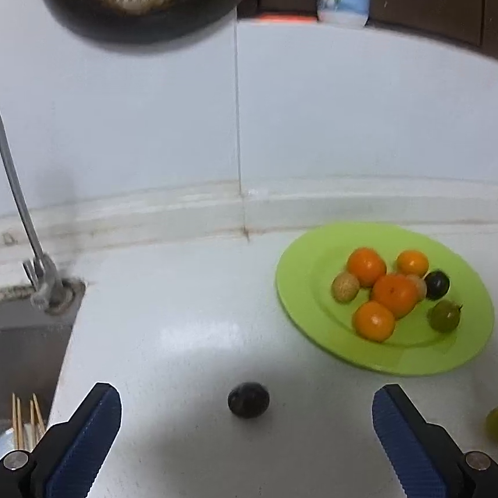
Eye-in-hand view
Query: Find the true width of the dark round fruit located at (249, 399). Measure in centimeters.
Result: 2.8 centimeters
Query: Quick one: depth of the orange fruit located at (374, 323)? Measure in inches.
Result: 10.7 inches
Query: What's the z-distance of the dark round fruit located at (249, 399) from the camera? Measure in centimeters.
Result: 22.9 centimeters
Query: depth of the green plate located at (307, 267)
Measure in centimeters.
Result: 35.0 centimeters
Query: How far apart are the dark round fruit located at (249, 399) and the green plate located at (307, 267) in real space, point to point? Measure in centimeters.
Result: 16.5 centimeters
